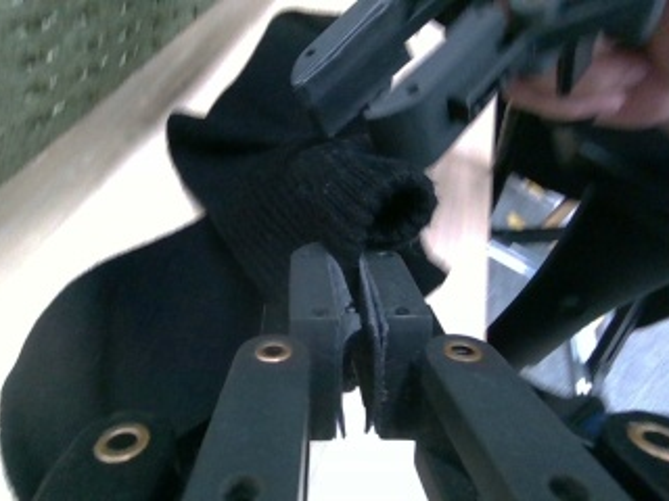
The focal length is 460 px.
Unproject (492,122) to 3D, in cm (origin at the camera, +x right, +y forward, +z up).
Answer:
(11.4, 34.0, 9.4)

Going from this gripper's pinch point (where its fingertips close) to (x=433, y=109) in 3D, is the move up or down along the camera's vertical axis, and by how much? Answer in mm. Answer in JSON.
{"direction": "up", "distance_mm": 42}

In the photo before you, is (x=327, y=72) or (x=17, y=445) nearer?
(x=17, y=445)

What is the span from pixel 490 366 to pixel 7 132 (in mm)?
154

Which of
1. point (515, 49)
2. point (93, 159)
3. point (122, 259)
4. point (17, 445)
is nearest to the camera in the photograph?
point (17, 445)

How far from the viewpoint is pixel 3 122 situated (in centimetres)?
13.2

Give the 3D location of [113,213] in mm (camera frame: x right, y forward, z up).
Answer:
(-81, 161, 13)

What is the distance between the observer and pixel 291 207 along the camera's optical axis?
12.8 cm

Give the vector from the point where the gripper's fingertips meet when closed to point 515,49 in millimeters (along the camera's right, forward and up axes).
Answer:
(45, 5, 59)

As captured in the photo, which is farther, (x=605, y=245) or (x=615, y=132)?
(x=605, y=245)

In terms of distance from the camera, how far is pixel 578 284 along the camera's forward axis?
0.388 metres

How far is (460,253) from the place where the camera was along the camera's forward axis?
24.0cm

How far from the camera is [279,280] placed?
0.129 m

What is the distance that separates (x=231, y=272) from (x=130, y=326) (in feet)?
0.128

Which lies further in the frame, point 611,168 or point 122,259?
point 611,168

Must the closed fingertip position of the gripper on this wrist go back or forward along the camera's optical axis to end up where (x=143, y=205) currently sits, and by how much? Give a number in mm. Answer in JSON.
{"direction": "forward", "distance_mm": 54}

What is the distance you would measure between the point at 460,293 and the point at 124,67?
0.185 metres

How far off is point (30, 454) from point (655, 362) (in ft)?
5.429

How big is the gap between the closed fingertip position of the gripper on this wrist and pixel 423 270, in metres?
0.099

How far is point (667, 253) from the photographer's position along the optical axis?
333mm

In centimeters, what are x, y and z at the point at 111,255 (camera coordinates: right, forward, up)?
(-7.6, 14.8, -0.2)

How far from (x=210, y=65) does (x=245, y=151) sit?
0.253 ft

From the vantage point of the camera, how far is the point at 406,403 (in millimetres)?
75

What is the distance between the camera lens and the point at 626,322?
122.7 cm

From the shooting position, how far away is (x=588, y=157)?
28.2 centimetres

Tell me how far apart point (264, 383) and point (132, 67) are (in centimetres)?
19.0

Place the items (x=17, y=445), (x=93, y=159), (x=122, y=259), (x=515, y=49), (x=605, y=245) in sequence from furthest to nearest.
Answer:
(x=605, y=245) → (x=93, y=159) → (x=122, y=259) → (x=515, y=49) → (x=17, y=445)
